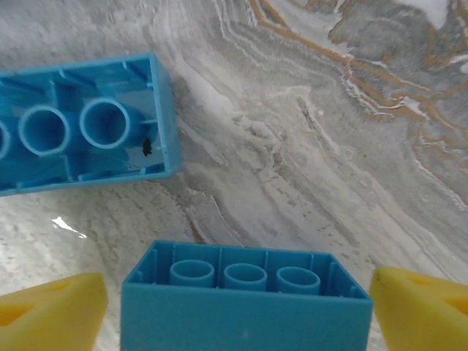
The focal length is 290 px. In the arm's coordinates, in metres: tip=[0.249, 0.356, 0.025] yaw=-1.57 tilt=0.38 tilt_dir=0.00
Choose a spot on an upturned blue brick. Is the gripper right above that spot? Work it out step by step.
Upturned blue brick: pixel (245, 323)
Going straight down, the gripper lands at: (237, 284)
Gap right in the image ≈ 0.002 m
Gap up in the image ≈ 0.000 m
Image right, in the arm's axes = (cos(yaw), sin(yaw)) = (cos(-1.57), sin(-1.57)) = (0.001, -1.000)
Image up, in the arm's axes = (-sin(yaw), cos(yaw)) = (1.000, 0.001)
Move = gap right · image right + gap up · image up = 0.002 · (0.001, -1.000) + 0.000 · (1.000, 0.001) = (0.000, -0.002) m
Target = tip + move = (0.249, 0.356) + (0.000, -0.002) = (0.249, 0.354) m
Length of the move = √(0.000² + (-0.002)²) = 0.002 m
Lined up (within 0.02 m)? 0.002 < 0.02, so yes
